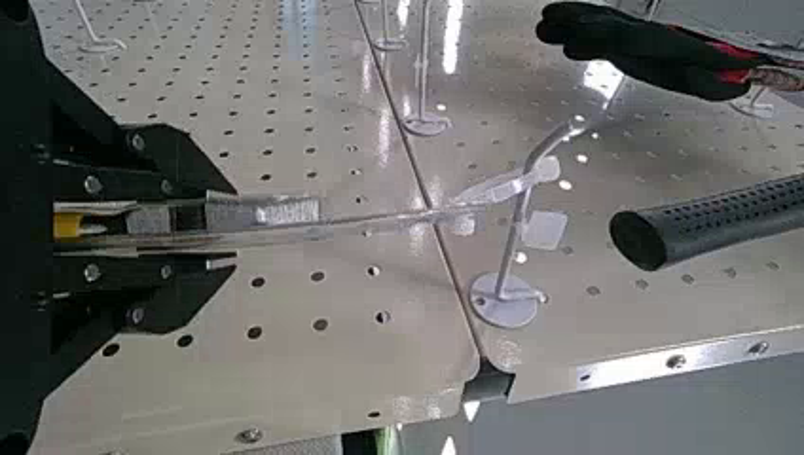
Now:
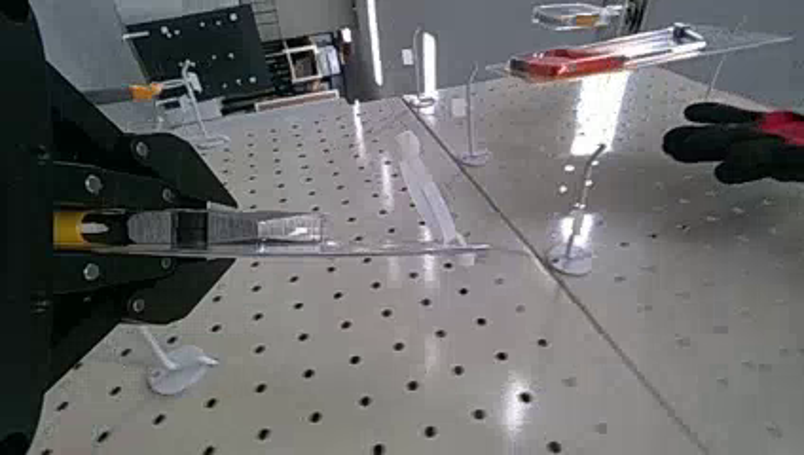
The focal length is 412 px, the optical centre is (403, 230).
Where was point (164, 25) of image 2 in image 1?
out of view
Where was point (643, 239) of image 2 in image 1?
[505, 122]
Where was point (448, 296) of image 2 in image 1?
[293, 130]
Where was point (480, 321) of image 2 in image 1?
[312, 152]
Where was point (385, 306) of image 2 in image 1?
[231, 128]
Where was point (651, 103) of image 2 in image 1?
hidden
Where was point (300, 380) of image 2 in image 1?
hidden
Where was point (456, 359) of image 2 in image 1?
[269, 170]
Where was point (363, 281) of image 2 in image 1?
[222, 109]
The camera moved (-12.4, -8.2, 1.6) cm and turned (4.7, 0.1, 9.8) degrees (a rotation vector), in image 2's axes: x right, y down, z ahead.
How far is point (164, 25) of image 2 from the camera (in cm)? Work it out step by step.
In image 1: out of view, so can't triangulate
Depth ~ 369.9 cm
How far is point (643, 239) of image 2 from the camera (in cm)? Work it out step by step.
In image 1: (505, 122)
Lens distortion: small
Corrected for the turn = (505, 122) rotated by (-4.7, -0.1, -9.8) degrees = (486, 142)
Shift in x = 486 - 643 = -157 px
Pixels from centre = 486 - 403 = 83 px
Depth = (focal length * move right - pixels from centre * move ahead) / shift = (412 * (-12.4) - 83 * 1.6) / (-157) = (-5108.8 - 132.8) / (-157) = -5241.6 / (-157) = 33.4 cm
